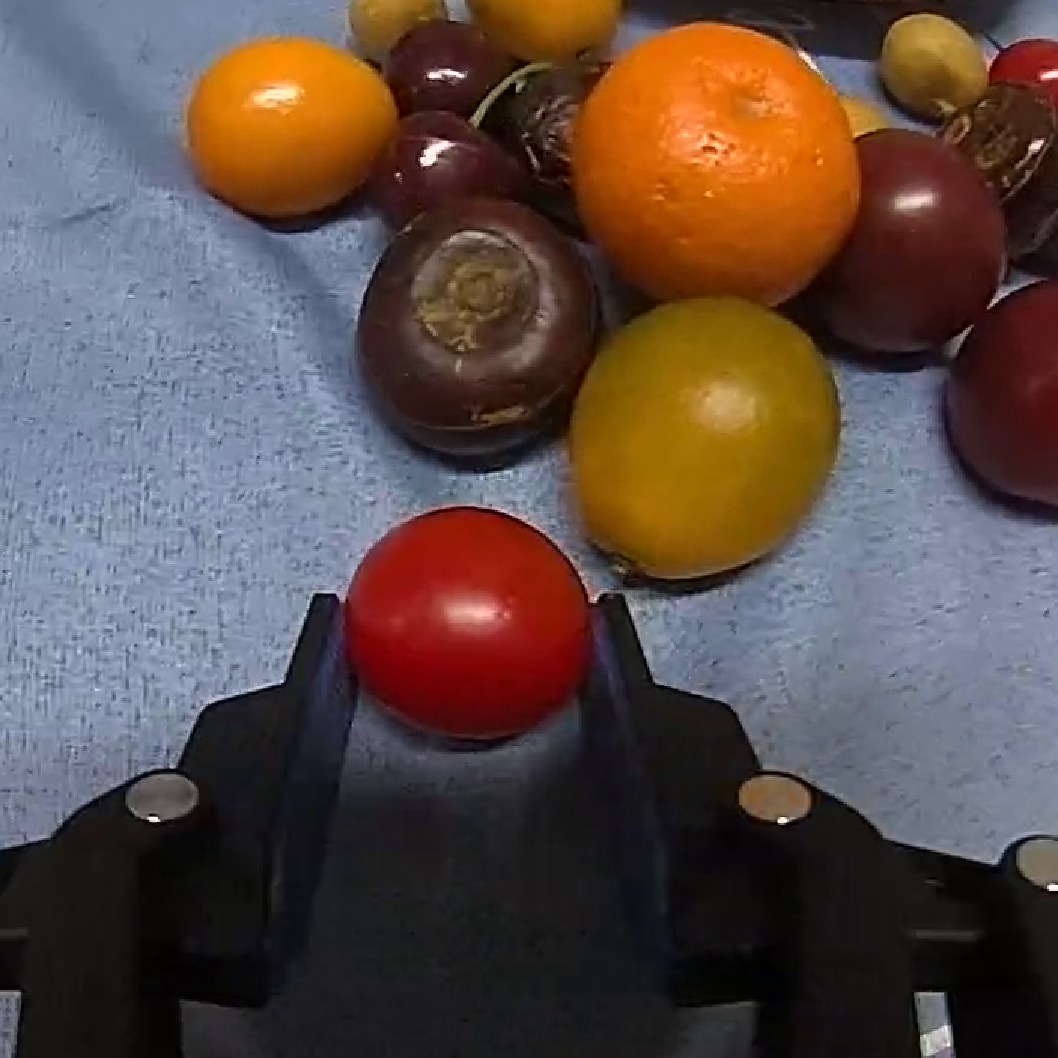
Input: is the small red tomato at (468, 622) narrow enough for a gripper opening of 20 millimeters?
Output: no
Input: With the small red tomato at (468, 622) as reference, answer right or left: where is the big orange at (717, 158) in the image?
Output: right
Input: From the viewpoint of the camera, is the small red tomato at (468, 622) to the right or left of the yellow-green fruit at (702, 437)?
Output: left
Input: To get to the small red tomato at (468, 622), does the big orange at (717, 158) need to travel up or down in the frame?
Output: down
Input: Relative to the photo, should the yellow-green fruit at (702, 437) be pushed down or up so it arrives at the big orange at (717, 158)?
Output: up
